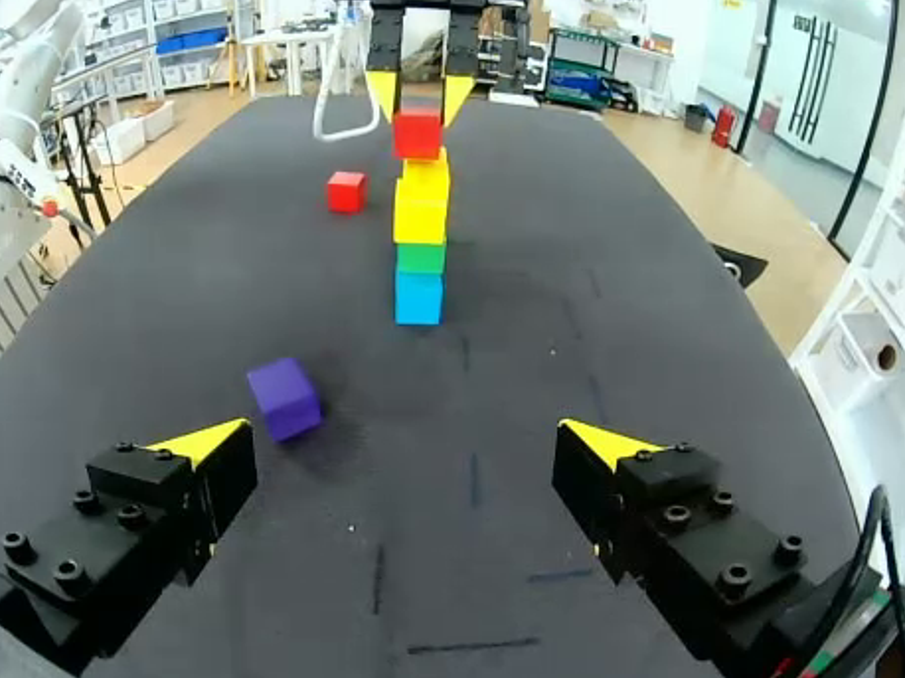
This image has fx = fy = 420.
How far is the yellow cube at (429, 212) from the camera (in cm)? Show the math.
Real span ~ 3.0 cm
Opposite edges: (396, 211), (448, 214)
Apparent span = sqrt((448 - 396)**2 + (214 - 211)**2) = 52 px
Distance from the camera = focal length * real span / apparent span = 420 * 3.0 / 52 = 24.2 cm
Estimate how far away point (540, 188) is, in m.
0.452
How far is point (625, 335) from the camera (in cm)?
27.9
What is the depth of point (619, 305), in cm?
30.3
